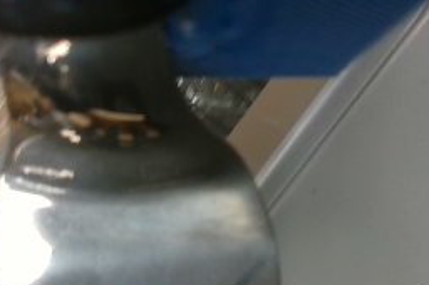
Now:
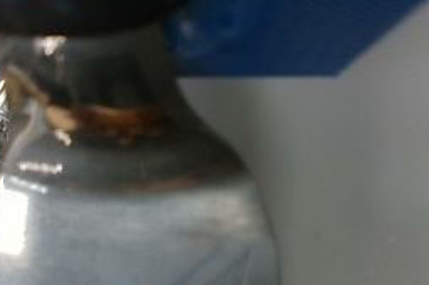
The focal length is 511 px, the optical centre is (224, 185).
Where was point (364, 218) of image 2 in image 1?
out of view
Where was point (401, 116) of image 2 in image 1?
out of view
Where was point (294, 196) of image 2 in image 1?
out of view
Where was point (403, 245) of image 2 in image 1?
out of view
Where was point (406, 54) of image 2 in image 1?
out of view
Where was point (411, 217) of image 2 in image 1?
out of view
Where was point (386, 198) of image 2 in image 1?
out of view
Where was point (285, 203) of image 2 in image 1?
out of view
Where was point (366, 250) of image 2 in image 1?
out of view
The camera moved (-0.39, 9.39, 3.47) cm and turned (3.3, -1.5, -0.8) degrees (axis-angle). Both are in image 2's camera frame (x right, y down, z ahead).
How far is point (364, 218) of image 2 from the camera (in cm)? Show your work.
Match in image 1: out of view, so can't triangulate
Depth: about 15.3 cm
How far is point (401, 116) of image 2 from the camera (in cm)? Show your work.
Match in image 1: out of view, so can't triangulate
Depth: about 14.5 cm
